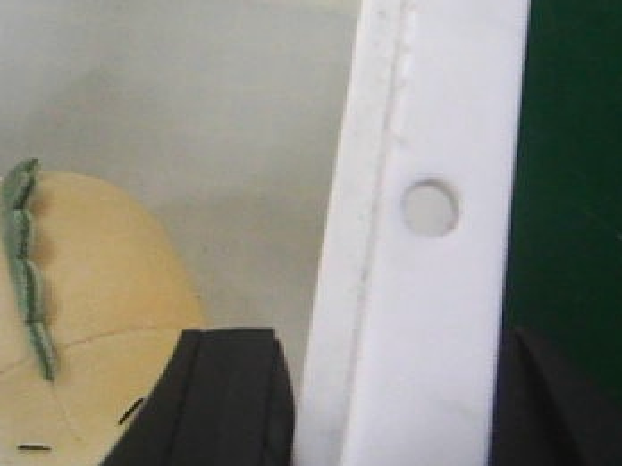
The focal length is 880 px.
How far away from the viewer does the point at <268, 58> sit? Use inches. around 13.0 inches
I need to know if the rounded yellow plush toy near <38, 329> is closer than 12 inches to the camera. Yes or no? yes
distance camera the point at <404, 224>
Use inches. around 3.6 inches
